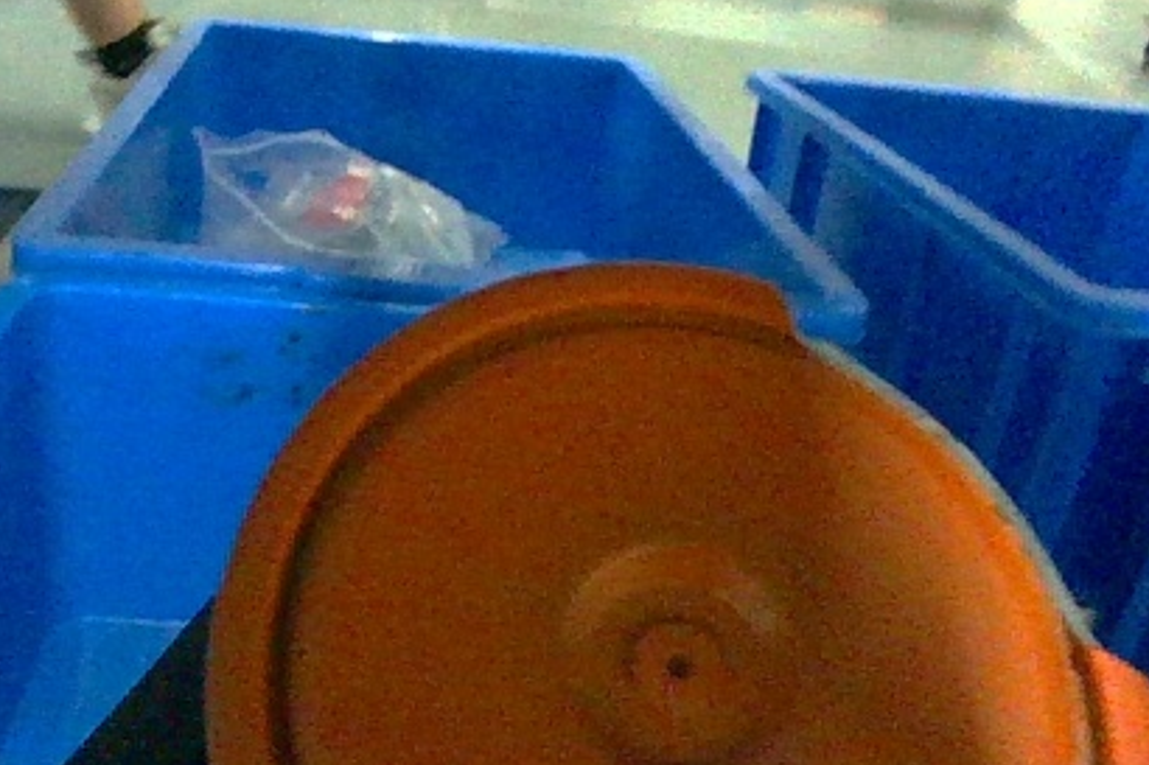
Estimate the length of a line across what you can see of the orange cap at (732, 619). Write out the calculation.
Real span ≈ 4.9 cm
Opposite edges: (217, 619), (1063, 619)
Span in the image = 1063 - 217 = 846 px
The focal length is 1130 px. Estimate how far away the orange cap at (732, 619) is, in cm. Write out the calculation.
Depth = focal length × real span / span in the image = 1130 × 4.9 / 846 = 6.5 cm
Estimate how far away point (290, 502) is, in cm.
6.5
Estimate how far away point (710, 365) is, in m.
0.065
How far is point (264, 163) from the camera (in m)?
0.699
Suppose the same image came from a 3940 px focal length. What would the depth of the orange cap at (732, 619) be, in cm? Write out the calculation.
Depth = focal length × real span / span in the image = 3940 × 4.9 / 846 = 22.8 cm
